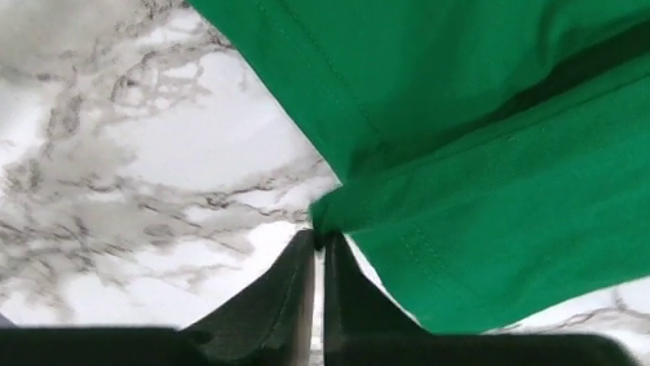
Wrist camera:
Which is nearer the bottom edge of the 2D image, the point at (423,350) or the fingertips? The point at (423,350).
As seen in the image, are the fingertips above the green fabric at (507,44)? No.
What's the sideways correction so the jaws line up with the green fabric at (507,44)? 6 centimetres to the right.
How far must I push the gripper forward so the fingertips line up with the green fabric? About 4 centimetres.
